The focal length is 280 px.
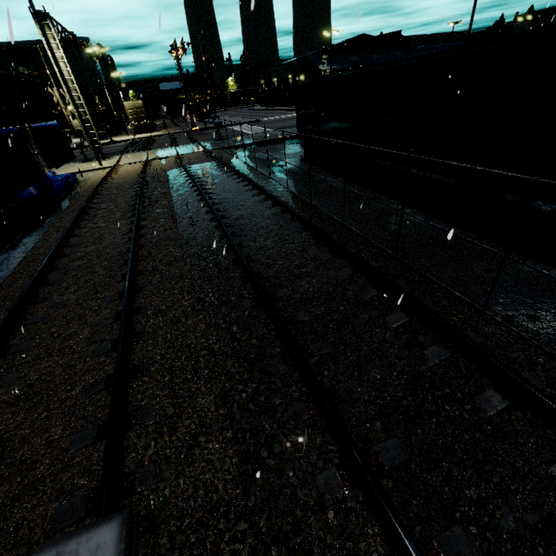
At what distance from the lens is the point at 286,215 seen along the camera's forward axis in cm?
845

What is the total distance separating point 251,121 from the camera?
132ft

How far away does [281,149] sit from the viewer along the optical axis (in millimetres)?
20672

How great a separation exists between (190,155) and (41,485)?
21.0m

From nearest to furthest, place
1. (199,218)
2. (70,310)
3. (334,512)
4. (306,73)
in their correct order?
(334,512) < (70,310) < (199,218) < (306,73)

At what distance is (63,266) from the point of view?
7.09 meters

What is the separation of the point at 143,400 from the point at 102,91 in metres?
77.0

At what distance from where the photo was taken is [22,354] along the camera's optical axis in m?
4.59

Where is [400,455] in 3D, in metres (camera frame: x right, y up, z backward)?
(1.24, -1.79, -2.80)

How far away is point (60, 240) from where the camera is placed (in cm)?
809

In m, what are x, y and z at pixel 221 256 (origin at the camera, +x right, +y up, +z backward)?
(-1.37, 0.51, -6.68)

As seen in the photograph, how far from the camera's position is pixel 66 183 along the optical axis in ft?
50.6

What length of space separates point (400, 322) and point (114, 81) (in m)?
89.2

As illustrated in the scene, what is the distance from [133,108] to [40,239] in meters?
40.5

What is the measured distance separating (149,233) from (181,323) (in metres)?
4.60

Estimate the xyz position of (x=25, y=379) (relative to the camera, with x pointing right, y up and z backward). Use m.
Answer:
(-3.76, -1.51, -4.14)

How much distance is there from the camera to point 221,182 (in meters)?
12.7

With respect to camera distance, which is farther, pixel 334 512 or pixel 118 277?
pixel 118 277

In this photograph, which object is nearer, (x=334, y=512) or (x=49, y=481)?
(x=334, y=512)

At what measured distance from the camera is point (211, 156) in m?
18.2

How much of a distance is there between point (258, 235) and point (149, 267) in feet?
9.23

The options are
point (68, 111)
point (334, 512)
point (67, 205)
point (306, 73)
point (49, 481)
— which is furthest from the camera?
point (306, 73)

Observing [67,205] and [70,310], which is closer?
[70,310]
